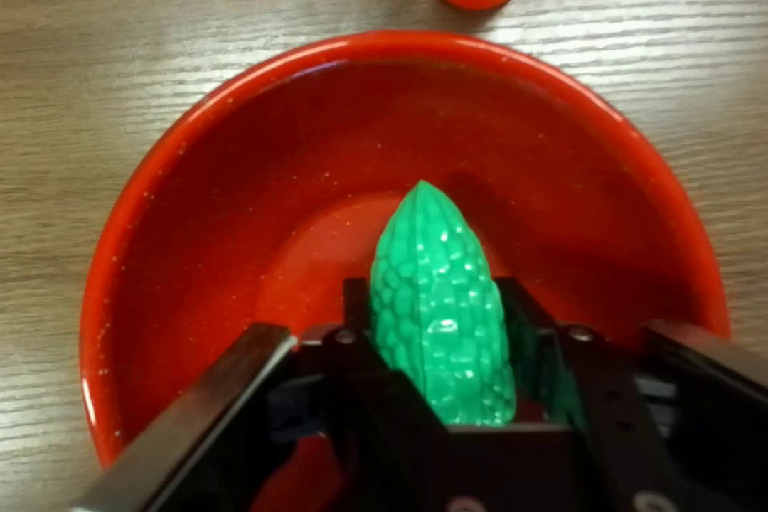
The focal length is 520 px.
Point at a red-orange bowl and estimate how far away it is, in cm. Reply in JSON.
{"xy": [275, 176], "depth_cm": 17.0}
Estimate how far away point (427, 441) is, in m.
0.08
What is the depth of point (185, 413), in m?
0.10
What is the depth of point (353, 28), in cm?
18.5
